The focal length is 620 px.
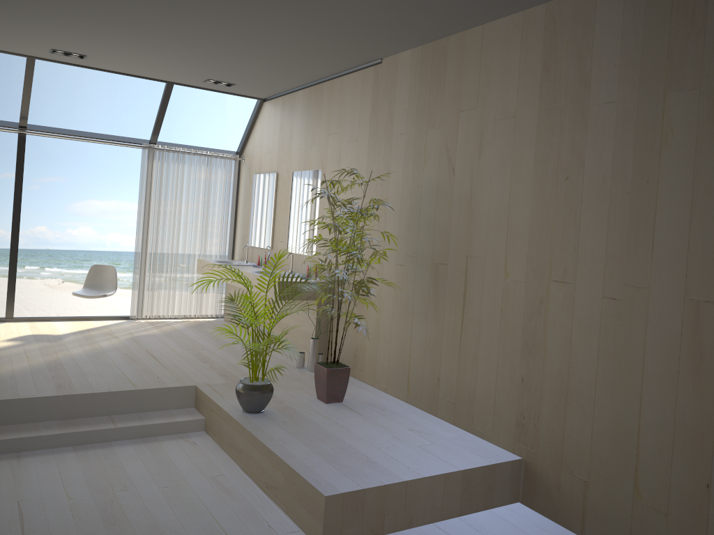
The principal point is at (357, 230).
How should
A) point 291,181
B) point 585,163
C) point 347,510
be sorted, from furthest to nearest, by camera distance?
point 291,181 → point 585,163 → point 347,510

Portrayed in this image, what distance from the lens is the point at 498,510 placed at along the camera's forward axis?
356 centimetres

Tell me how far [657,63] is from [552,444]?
2.14m

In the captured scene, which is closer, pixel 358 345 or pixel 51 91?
pixel 358 345

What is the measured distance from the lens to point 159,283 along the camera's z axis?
7412mm

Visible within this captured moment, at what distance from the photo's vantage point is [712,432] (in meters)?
2.77

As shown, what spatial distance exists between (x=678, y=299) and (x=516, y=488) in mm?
1528

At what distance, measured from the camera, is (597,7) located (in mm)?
3438

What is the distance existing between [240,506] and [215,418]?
3.37 ft

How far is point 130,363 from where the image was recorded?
528 centimetres

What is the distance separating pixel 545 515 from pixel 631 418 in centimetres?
86

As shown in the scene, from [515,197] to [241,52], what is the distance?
9.37 feet

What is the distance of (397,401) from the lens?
4710 mm

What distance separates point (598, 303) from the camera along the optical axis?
332cm

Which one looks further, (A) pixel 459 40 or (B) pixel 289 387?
(B) pixel 289 387

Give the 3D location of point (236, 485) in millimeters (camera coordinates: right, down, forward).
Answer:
(-714, 1504, 3642)

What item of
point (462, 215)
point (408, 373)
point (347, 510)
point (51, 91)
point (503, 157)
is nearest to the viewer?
point (347, 510)

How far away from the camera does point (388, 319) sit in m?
4.97

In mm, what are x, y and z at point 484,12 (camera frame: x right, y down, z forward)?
(824, -1411, 3999)

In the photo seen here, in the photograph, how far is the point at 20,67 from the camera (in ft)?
51.2

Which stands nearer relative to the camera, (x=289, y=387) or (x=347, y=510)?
(x=347, y=510)

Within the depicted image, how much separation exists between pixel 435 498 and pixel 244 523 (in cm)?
102

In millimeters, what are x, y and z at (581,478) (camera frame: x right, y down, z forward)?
(1215, 1347, 3345)
